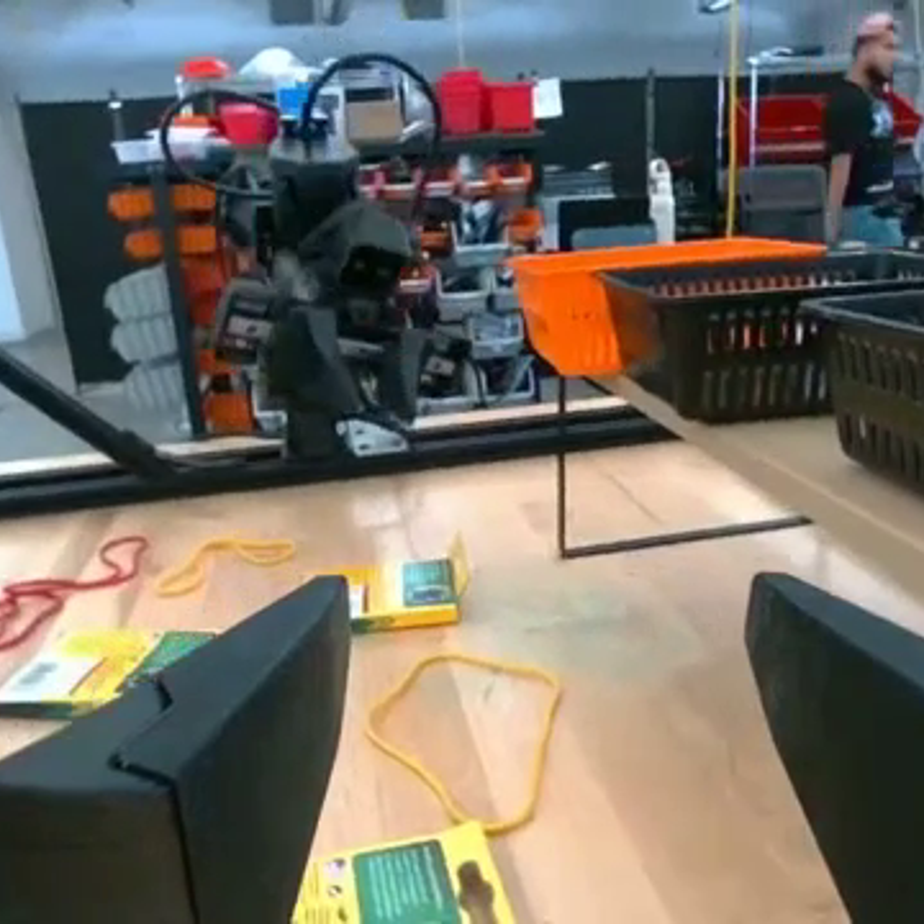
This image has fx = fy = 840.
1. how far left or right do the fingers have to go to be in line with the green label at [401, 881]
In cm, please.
3.5 to the left
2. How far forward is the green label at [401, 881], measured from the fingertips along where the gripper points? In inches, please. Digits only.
5.5
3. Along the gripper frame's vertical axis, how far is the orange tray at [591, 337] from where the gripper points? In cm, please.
3.2 down
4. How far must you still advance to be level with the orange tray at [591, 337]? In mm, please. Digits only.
331
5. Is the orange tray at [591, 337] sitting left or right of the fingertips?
right
